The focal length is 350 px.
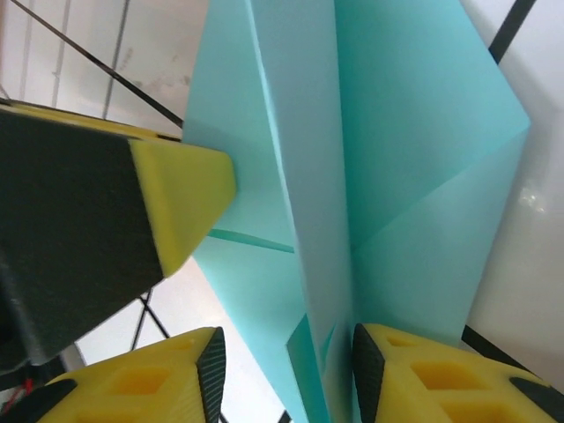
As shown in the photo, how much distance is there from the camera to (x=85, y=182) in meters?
0.061

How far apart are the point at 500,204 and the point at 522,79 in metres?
0.028

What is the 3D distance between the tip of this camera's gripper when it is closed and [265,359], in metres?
0.044

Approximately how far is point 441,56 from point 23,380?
15.50 inches

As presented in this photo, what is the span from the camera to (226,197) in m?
0.107

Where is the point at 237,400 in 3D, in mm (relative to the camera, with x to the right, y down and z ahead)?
(-18, 77, 144)

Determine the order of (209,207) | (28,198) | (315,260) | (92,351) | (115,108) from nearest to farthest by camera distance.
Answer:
(28,198)
(315,260)
(209,207)
(115,108)
(92,351)

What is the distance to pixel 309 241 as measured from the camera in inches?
2.79

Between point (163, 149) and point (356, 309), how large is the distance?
0.069 metres

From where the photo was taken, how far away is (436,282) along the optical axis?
0.089 metres

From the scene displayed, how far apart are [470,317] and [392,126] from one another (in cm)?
5.3

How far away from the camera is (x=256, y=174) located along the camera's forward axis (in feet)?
0.363

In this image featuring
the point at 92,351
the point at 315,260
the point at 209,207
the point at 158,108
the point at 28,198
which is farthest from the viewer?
the point at 92,351

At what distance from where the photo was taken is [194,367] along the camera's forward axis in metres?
0.068

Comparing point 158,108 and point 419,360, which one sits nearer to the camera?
point 419,360

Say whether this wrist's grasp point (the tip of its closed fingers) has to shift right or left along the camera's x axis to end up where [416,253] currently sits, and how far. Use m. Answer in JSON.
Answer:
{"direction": "right", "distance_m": 0.033}

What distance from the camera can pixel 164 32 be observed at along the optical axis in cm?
17.3

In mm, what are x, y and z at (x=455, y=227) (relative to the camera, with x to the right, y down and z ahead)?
(43, 3, 86)

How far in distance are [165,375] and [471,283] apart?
0.240 feet

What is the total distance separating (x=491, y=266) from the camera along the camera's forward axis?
8.2 cm

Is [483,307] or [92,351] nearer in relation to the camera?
[483,307]

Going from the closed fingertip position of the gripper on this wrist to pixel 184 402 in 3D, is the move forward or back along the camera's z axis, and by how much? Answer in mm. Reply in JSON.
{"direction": "back", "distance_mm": 32}

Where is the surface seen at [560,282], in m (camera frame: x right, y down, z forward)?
(0.059, 0.014, 0.074)

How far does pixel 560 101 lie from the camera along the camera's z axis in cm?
7.3

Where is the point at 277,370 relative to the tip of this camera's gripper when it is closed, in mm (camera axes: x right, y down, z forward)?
(-4, 23, 34)

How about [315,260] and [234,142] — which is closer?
[315,260]

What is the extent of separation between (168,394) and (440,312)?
2.66 inches
